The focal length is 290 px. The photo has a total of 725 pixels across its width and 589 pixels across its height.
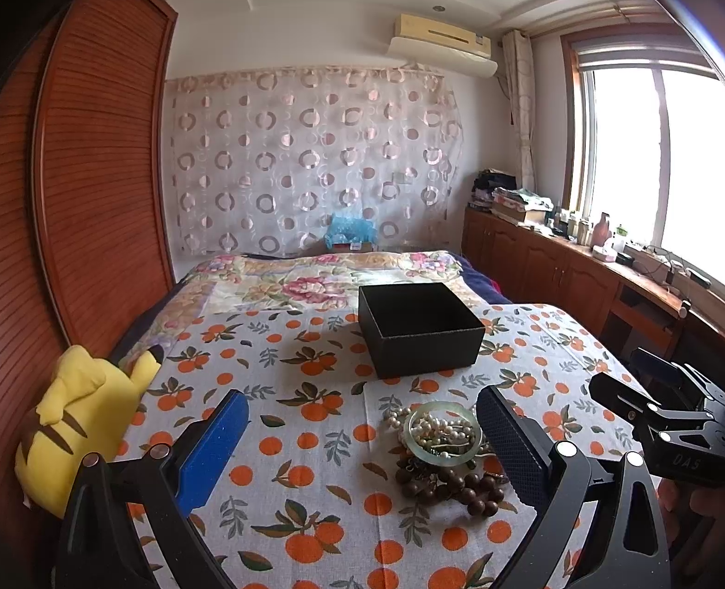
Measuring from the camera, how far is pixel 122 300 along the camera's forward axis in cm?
74.7

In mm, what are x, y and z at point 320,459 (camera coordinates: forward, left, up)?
(212, 36, -140)

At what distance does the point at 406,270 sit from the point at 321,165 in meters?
1.101

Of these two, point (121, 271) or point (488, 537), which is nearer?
point (488, 537)

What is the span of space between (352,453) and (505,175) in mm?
2318

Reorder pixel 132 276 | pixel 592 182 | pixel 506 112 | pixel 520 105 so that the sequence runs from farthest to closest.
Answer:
pixel 506 112, pixel 520 105, pixel 592 182, pixel 132 276

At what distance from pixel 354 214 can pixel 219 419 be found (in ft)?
7.108

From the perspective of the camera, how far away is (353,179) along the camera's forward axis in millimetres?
2029

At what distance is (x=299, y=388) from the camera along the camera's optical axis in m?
0.288

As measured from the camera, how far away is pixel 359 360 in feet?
1.102

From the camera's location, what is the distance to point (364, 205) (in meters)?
2.130

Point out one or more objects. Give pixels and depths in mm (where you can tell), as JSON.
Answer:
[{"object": "wooden wardrobe", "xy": [86, 204]}, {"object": "open black box", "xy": [421, 329]}, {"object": "yellow plush toy", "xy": [77, 421]}, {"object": "pale green bangle", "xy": [443, 434]}, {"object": "cloth", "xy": [317, 458], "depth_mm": 212}]

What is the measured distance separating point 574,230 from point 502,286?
26.34 inches

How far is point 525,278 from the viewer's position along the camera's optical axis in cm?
160.0

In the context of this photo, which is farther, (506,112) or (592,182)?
(506,112)

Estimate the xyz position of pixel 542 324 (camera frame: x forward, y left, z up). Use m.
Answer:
(0.421, -0.311, -0.048)

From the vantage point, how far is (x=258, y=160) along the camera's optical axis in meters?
1.807

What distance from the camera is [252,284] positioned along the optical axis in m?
1.222
